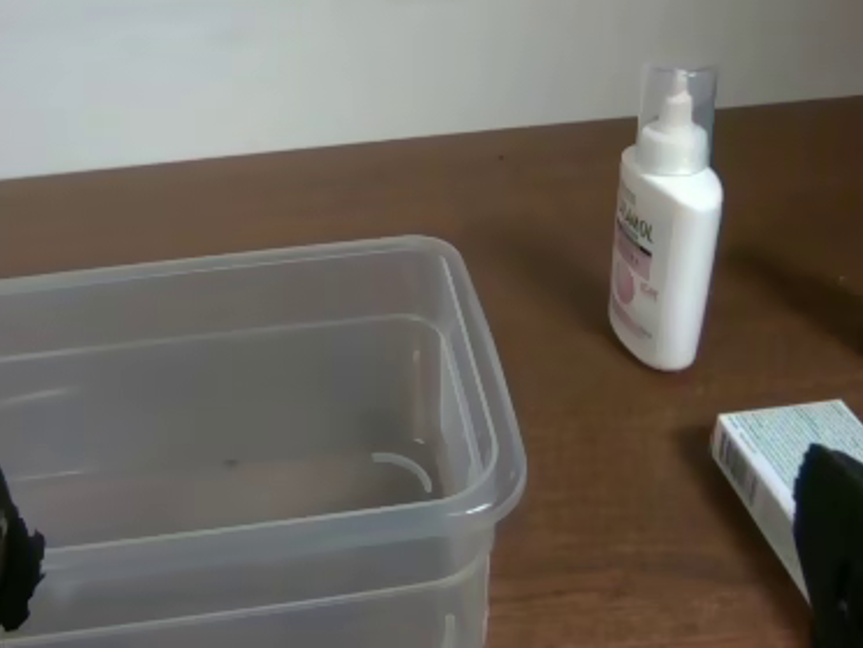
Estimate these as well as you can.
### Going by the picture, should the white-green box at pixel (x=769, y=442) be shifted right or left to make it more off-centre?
right

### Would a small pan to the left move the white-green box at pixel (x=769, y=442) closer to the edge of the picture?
yes

